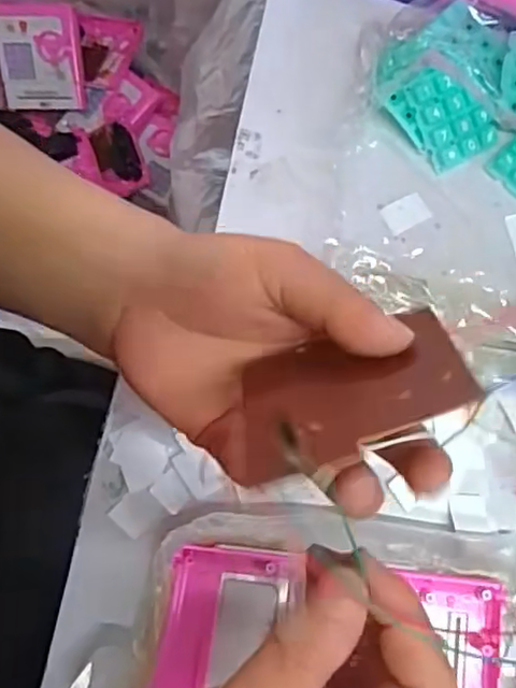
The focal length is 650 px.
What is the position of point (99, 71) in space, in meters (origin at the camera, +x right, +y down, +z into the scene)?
(-0.261, -0.469, 1.160)

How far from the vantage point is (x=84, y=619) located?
0.361 meters

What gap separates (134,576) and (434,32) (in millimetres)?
355

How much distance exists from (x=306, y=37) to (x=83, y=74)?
0.811 meters

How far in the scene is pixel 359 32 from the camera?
0.438 metres

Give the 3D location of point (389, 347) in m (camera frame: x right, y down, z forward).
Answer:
(0.044, 0.001, 0.208)

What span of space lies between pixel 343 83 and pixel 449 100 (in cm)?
7.5

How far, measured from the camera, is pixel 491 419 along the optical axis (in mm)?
375

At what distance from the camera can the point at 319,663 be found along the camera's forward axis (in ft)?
0.595

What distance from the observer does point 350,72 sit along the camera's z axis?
0.437 meters

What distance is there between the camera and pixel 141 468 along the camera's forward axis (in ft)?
1.242

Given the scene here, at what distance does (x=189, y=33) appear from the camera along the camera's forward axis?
0.959 meters

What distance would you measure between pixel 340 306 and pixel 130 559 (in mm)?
222

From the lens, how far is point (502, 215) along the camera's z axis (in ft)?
1.313

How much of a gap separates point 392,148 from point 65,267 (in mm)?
232

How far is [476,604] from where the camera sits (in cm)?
31.8

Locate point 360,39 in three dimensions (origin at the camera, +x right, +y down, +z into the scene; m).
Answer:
(0.073, -0.207, 0.435)
